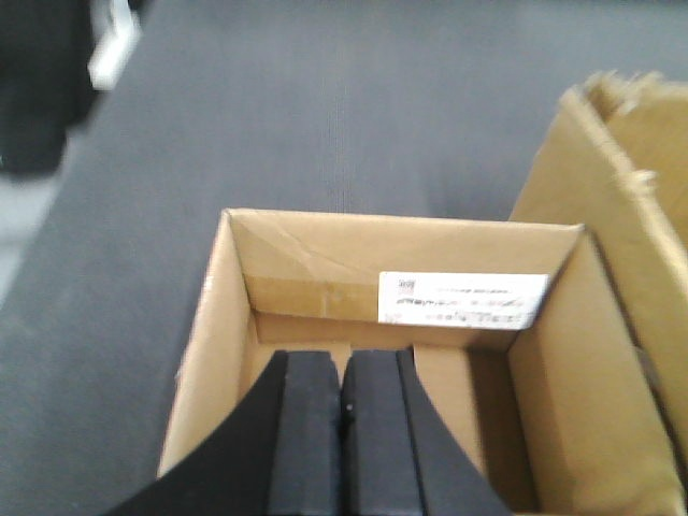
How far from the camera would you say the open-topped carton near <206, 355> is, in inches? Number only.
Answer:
9.1
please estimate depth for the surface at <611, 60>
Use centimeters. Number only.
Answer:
70.5
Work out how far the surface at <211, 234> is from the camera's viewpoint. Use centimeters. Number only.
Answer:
45.1
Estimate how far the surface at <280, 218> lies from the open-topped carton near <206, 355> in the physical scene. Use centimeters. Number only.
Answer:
7.9
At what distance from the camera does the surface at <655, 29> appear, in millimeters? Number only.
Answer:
767
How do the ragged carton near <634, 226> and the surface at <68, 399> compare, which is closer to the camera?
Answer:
ragged carton near <634, 226>
